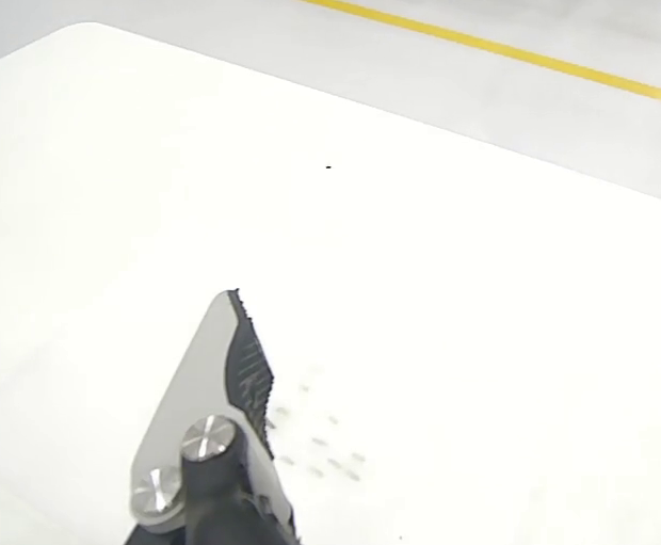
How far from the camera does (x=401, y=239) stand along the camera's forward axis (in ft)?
1.214

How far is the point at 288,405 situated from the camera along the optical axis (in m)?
0.304

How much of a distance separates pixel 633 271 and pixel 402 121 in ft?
0.804

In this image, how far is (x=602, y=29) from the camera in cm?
212.7

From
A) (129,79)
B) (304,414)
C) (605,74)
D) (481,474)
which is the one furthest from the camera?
(605,74)

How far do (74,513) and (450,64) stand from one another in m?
2.093

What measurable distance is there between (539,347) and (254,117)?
0.331m

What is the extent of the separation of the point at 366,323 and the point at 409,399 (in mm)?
60

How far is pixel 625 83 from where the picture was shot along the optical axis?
1820 millimetres

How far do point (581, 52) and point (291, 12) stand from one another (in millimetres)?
1364

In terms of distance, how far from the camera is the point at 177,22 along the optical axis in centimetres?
251.1

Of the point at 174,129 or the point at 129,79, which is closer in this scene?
the point at 174,129

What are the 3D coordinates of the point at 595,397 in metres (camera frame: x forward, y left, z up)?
(0.270, -0.152, -0.074)

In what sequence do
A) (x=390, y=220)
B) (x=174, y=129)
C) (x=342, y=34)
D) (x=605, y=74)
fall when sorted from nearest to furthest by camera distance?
(x=390, y=220) < (x=174, y=129) < (x=605, y=74) < (x=342, y=34)

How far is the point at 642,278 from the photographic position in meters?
0.315

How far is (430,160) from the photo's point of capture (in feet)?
1.378

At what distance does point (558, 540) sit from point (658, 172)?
162.7 centimetres

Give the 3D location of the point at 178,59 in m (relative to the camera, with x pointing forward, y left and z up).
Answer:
(0.568, 0.154, 0.221)

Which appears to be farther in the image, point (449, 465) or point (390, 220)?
point (390, 220)

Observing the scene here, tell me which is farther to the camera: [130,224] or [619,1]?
[619,1]

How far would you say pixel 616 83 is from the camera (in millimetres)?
1826

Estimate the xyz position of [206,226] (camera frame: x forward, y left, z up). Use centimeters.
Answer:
(40.6, 8.8, 3.4)

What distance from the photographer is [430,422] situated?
0.281 metres
